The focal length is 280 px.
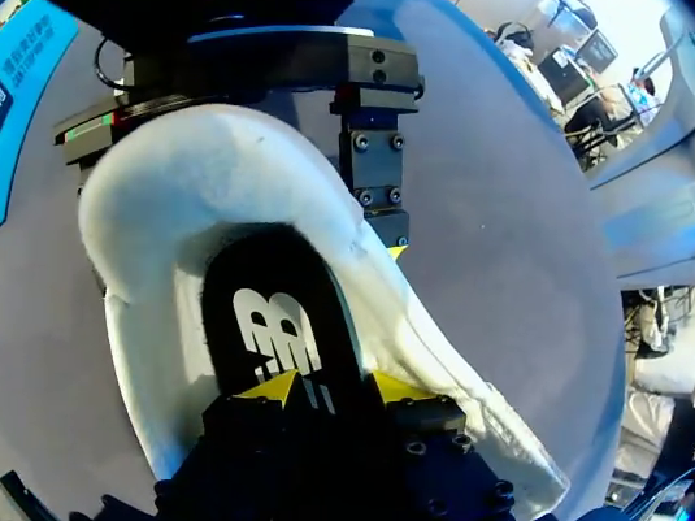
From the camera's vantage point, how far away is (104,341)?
0.110 metres

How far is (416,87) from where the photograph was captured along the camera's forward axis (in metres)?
0.074

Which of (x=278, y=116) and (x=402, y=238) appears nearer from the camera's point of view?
(x=402, y=238)

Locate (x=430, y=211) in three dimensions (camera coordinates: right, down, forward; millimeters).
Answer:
(55, -33, 174)

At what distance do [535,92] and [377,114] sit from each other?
1.241ft

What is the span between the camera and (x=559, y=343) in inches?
7.15

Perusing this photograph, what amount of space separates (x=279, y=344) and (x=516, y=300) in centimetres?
17.0

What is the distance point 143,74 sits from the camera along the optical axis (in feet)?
0.165

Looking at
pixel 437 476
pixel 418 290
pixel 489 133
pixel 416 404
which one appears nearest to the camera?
pixel 437 476

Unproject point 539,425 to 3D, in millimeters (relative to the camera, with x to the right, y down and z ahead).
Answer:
(169, 140, 162)

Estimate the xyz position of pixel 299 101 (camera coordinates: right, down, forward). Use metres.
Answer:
(-0.033, -0.114, 0.171)

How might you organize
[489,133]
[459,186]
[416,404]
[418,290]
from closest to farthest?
[416,404]
[418,290]
[459,186]
[489,133]

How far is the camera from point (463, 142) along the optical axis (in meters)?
0.198

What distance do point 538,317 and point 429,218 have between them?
0.409 ft

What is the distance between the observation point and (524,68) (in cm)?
28.0

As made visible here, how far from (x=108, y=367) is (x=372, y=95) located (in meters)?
0.190

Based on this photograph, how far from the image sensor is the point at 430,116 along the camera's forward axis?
0.196 m

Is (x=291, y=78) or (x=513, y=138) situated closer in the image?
(x=291, y=78)

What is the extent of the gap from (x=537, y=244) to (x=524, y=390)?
0.120 metres

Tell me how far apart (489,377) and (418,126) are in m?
0.190

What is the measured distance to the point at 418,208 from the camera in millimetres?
172

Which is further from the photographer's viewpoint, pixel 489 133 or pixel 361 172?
pixel 489 133

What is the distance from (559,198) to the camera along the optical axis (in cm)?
22.1
